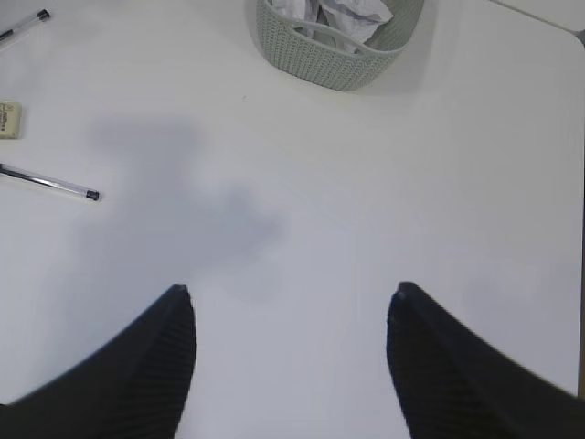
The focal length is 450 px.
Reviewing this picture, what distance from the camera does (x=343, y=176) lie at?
454 mm

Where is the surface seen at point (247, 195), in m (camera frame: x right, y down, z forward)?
(-0.045, -0.007, 0.428)

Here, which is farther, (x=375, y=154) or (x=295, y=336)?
(x=375, y=154)

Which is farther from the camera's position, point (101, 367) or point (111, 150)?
point (111, 150)

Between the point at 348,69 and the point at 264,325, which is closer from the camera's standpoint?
the point at 264,325

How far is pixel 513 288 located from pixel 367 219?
0.527 feet

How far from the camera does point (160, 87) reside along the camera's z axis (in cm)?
44.5

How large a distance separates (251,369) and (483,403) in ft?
1.112

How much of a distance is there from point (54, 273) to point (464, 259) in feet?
1.236

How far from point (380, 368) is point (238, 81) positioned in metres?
0.309

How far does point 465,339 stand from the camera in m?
0.087

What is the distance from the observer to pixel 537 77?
542mm

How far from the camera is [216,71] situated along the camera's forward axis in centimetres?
46.2

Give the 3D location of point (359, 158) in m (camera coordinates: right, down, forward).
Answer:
(0.068, -0.046, 0.464)

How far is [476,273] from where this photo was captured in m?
0.448

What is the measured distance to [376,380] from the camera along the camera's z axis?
1.304 feet

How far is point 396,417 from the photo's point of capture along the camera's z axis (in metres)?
0.391
